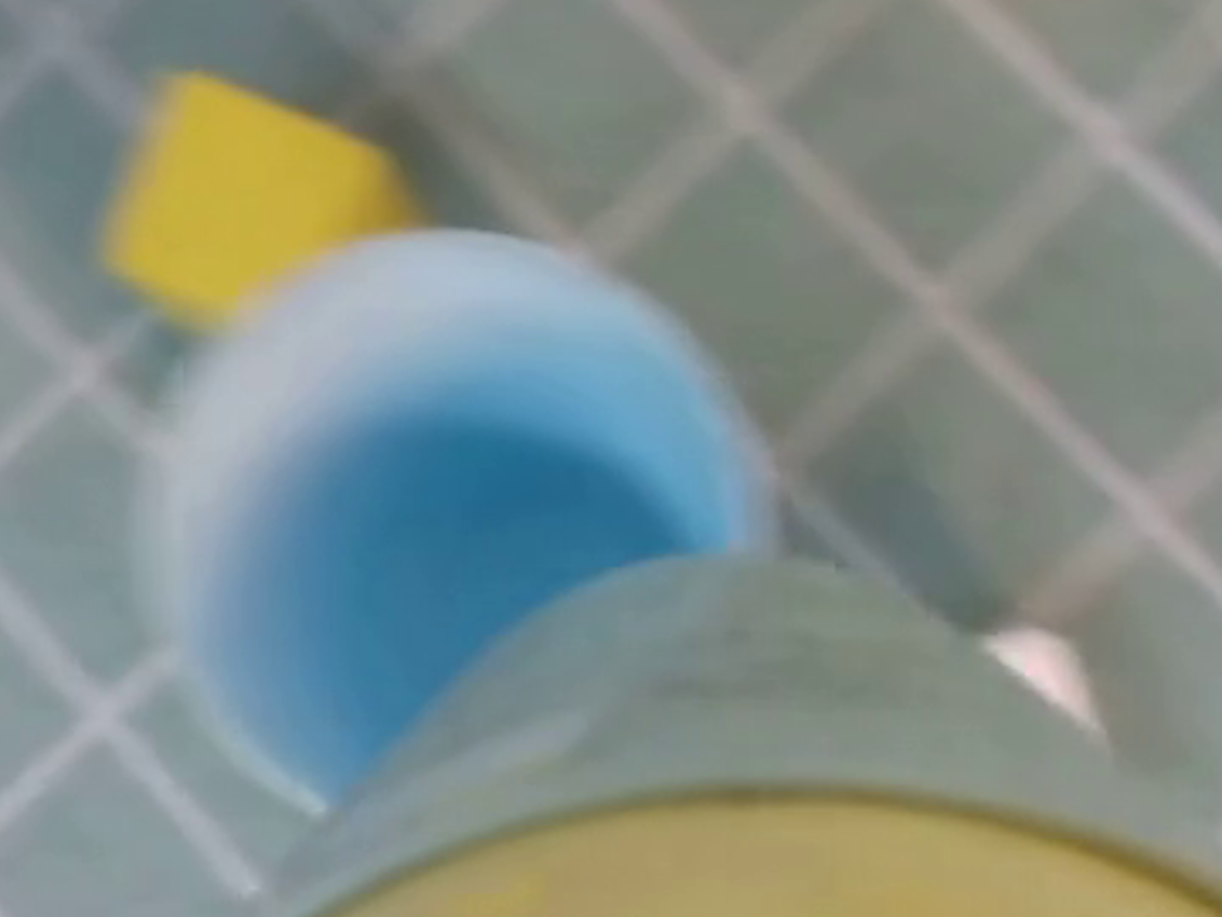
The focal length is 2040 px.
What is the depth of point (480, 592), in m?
0.333
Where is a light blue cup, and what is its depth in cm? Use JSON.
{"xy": [453, 429], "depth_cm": 30.2}
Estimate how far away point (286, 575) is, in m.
0.281
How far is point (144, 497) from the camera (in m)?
0.359
